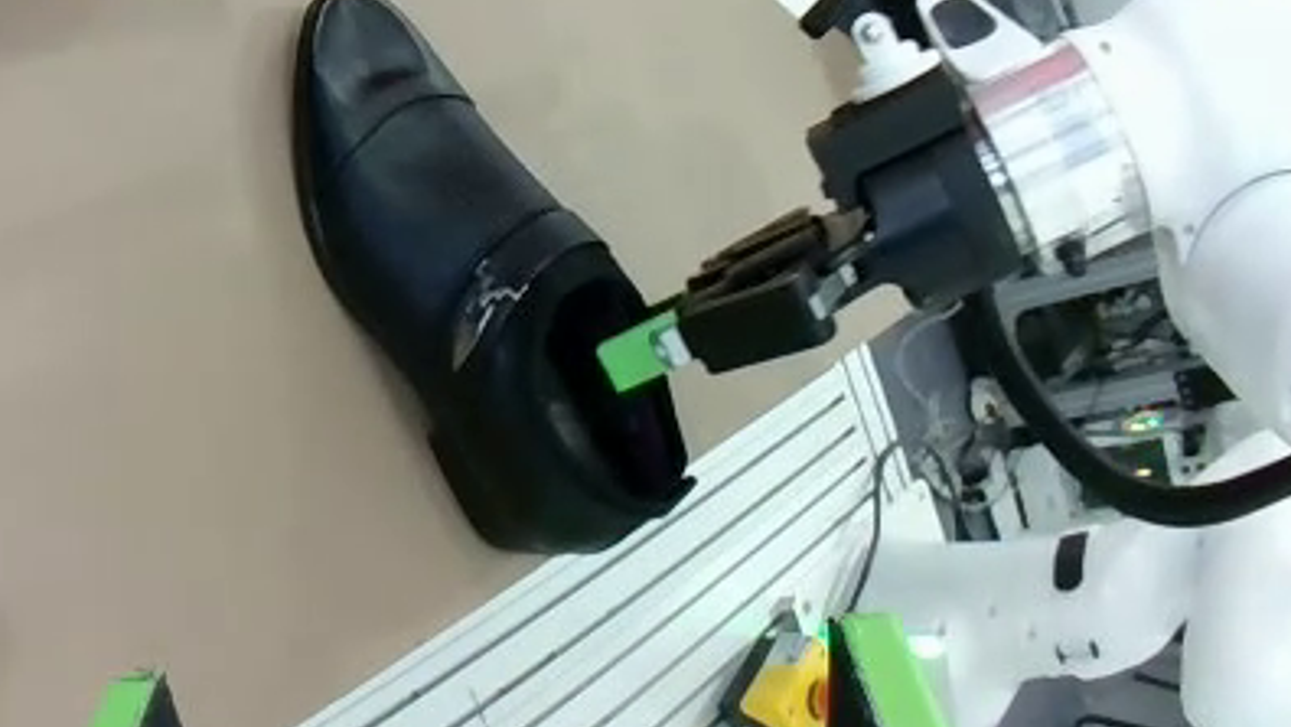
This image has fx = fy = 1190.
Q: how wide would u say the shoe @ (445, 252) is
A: 10.0 centimetres
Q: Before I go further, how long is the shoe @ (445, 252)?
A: 27.0 centimetres
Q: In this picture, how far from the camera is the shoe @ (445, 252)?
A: 48.9 centimetres
